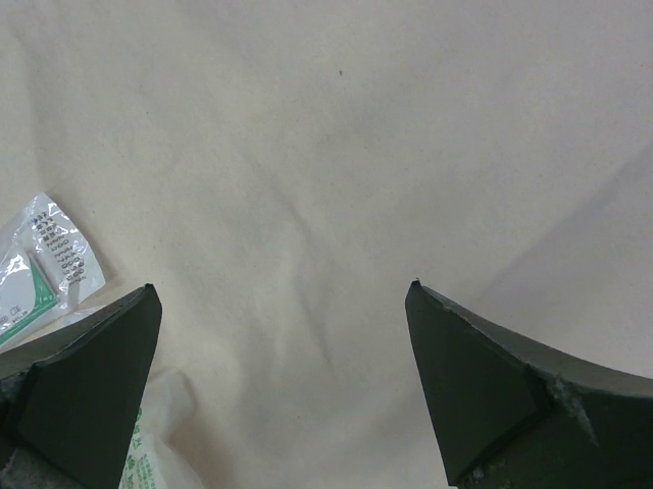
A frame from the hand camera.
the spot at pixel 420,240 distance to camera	0.24 metres
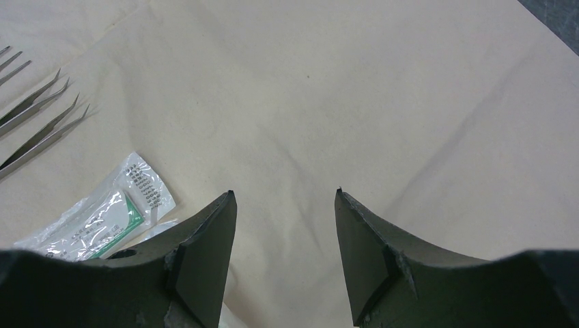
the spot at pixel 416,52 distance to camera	0.30 metres
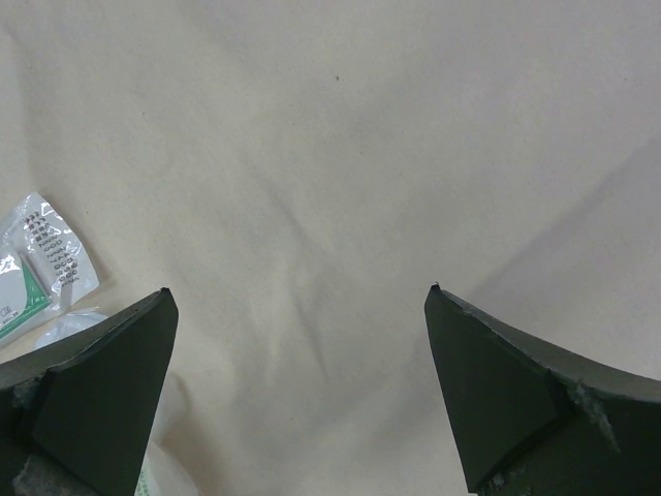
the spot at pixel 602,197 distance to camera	0.26 metres
